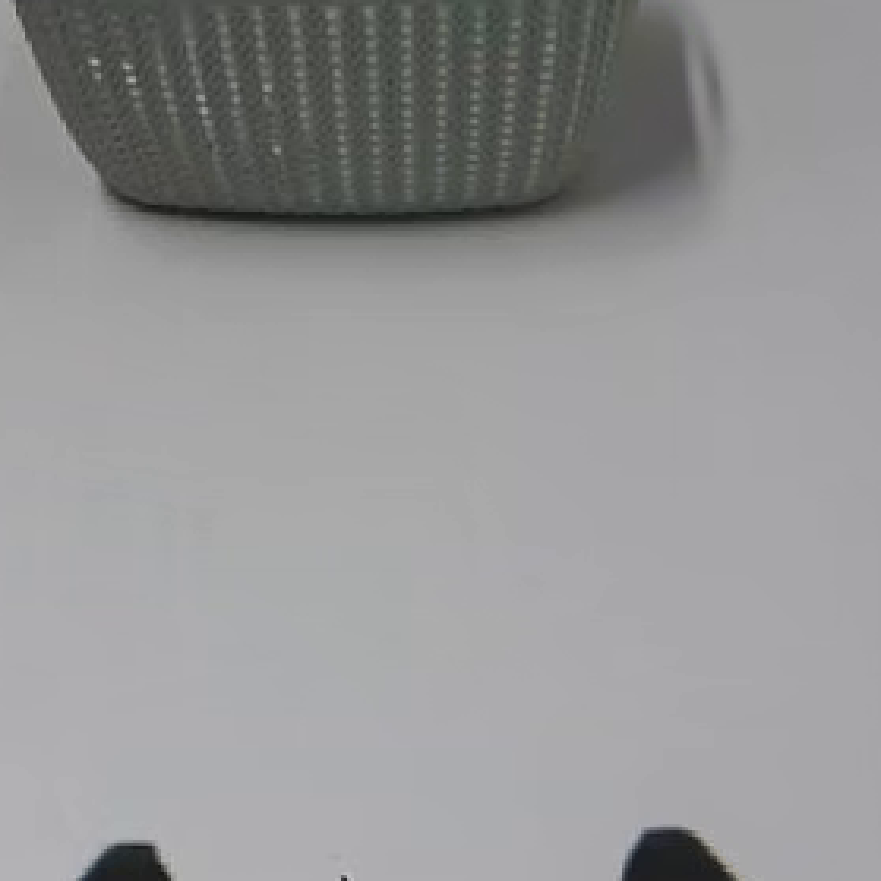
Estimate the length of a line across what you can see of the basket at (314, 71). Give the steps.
True size ≈ 16.9 cm
Edge pixels: (45, 78), (607, 78)
Apparent size = 607 - 45 = 562 px
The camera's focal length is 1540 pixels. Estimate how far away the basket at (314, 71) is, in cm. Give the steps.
Distance = focal length × true size / apparent size = 1540 × 16.9 / 562 = 46.3 cm
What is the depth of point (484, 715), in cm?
38.3
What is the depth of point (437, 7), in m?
0.44
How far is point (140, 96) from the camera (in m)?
0.47
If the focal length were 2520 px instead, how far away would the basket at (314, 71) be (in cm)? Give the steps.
Distance = focal length × true size / apparent size = 2520 × 16.9 / 562 = 75.8 cm
